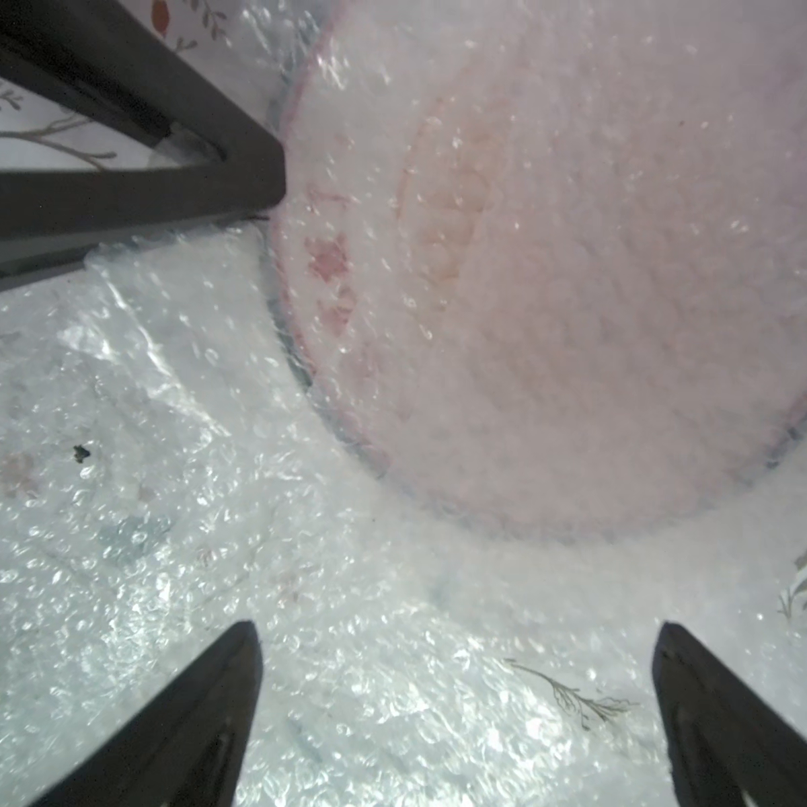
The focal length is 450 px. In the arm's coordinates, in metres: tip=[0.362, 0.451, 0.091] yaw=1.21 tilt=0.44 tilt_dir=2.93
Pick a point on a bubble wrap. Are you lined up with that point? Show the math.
Bubble wrap: at (25, 578)
Spot straight below the gripper: (472, 543)
Offset right in the picture ≈ -0.170 m
Offset up in the picture ≈ -0.018 m
Picture right, in the arm's axes = (cos(yaw), sin(yaw)) = (cos(1.21), sin(1.21)) = (0.353, 0.936)
Picture up, in the arm's axes = (-sin(yaw), cos(yaw)) = (-0.936, 0.353)
Move = offset right × picture right + offset up × picture up = -0.170 × (0.353, 0.936) + (-0.018) × (-0.936, 0.353) = (-0.043, -0.165) m
Goal = tip + move = (0.362, 0.451) + (-0.043, -0.165) = (0.319, 0.286) m
Length of the move = √((-0.043)² + (-0.165)²) = 0.171 m
Lined up (within 0.02 m)? 0.171 ≥ 0.02, so no
